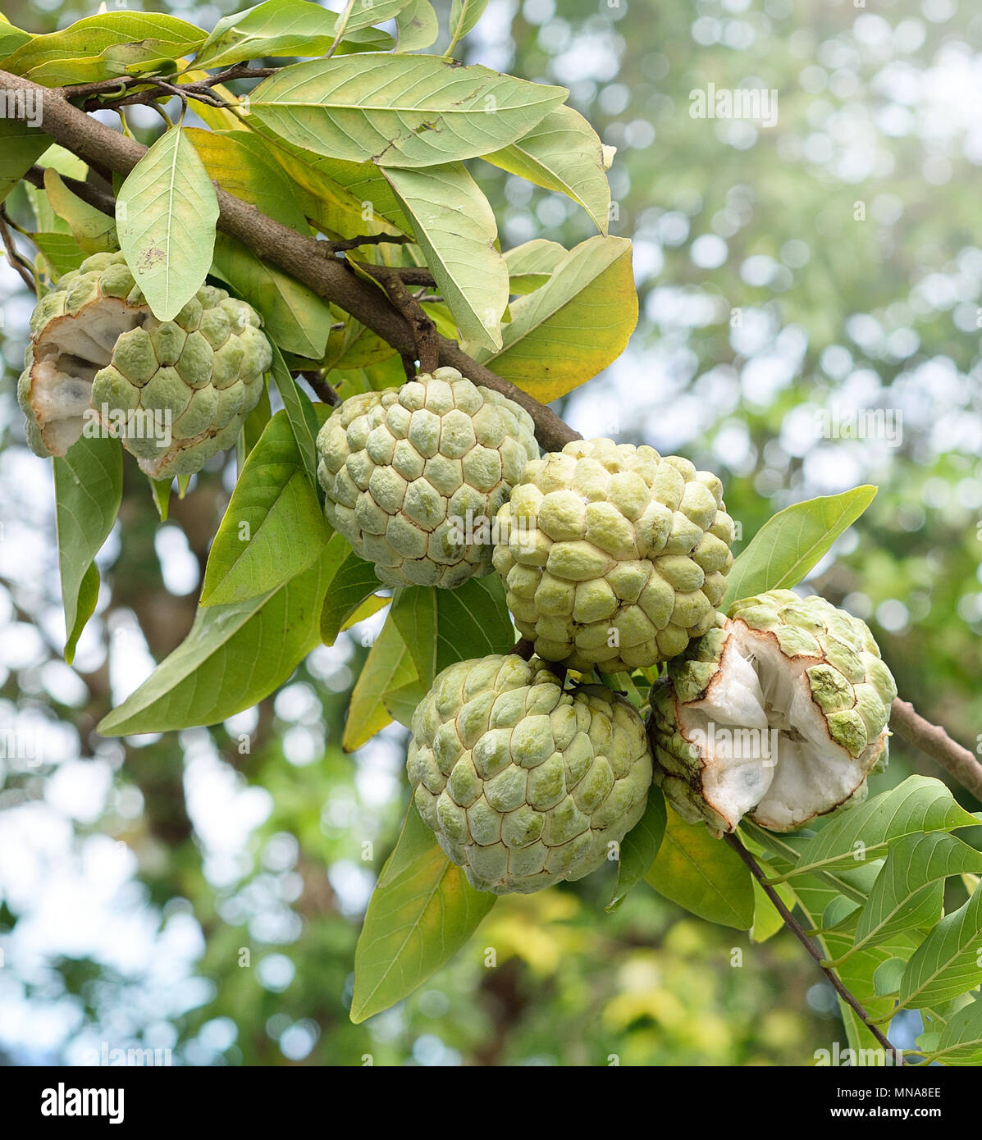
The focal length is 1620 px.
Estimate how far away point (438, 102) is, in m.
0.555
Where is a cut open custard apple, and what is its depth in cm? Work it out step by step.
Location: (140, 370)
Endpoints: (29, 353), (262, 388)
Size in the image = sqrt((262 - 29)^2 + (388 - 353)^2) = 236 px
Actual size: about 8.1 cm
Distance from the camera = focal length * actual size / size in the image = 1620 * 8.1 / 236 = 55.6 cm
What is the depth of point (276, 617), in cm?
66.3
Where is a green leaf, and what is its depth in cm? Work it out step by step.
Location: (399, 107)
Endpoints: (248, 105), (557, 105)
Size in the image = 557 - 248 = 309 px
Actual size: about 10.7 cm
Distance from the camera = focal length * actual size / size in the image = 1620 * 10.7 / 309 = 56.1 cm
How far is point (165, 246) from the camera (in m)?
0.525
